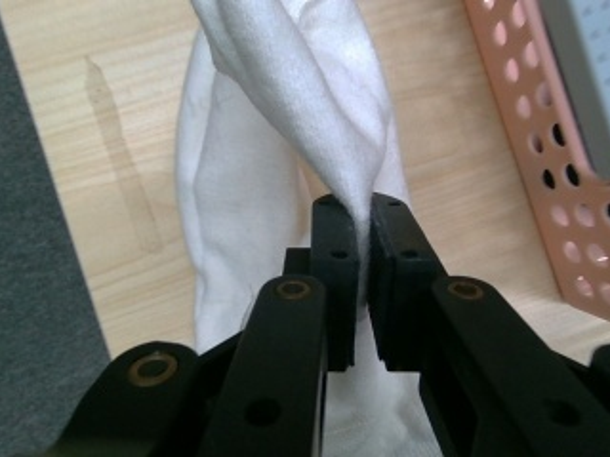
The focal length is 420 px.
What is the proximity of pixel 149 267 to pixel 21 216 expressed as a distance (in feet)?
2.67

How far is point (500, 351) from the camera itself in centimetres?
6.0

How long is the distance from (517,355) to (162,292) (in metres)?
0.16

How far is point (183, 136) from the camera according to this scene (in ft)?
0.55

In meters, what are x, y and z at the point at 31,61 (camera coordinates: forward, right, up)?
(0.186, -0.119, 0.073)

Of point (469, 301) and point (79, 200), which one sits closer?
point (469, 301)

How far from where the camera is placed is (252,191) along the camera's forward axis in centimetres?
16.1

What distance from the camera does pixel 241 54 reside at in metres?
0.09

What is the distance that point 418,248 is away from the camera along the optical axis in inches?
3.39

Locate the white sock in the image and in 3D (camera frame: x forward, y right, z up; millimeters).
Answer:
[239, 191], at (161, -25, 14)

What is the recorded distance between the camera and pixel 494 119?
179 mm

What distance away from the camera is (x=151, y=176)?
185mm

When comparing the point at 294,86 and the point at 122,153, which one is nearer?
the point at 294,86

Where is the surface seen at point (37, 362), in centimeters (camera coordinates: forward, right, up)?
(84.0, -52.6, -26.5)

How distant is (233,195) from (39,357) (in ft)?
2.89

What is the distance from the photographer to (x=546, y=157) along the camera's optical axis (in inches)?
5.99

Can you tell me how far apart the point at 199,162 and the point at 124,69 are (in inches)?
2.46

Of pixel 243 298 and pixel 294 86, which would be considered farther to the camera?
pixel 243 298
